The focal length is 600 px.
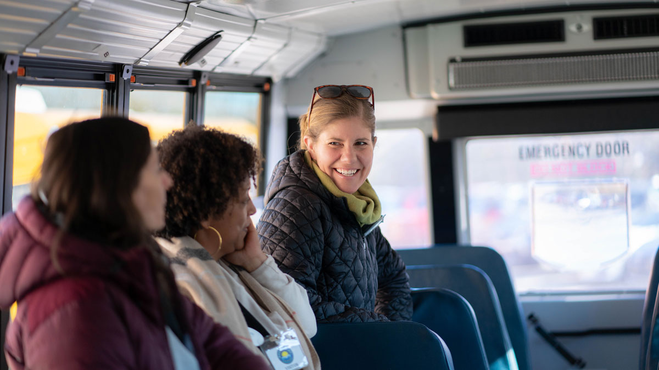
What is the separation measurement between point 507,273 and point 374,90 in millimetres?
1517

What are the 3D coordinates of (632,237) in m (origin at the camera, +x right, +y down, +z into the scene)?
(2.19, 0.38, 4.32)

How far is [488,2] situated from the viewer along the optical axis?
12.1ft

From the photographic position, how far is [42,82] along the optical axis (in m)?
2.41

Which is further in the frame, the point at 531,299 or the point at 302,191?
the point at 531,299

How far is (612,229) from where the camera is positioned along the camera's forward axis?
14.2 ft

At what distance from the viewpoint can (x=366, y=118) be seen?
7.91 feet

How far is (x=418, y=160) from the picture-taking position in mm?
4496

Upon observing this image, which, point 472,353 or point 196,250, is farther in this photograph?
point 472,353

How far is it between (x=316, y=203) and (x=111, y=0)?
3.44 ft

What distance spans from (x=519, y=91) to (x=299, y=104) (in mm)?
1519

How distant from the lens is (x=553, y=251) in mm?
4402

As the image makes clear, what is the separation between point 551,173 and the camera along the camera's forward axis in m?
4.39

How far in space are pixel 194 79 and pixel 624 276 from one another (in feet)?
10.9

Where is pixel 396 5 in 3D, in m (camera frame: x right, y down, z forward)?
(0.40, -1.07, 3.57)

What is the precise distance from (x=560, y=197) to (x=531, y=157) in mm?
361

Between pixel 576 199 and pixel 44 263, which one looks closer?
pixel 44 263

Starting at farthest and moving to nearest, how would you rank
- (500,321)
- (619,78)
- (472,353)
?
1. (619,78)
2. (500,321)
3. (472,353)

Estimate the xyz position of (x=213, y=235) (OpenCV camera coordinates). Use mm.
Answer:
(-315, 138, 1633)

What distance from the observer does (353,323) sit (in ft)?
6.97

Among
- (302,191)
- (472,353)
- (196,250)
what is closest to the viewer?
(196,250)

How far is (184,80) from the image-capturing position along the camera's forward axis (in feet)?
10.8

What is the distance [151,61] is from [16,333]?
1.90 m
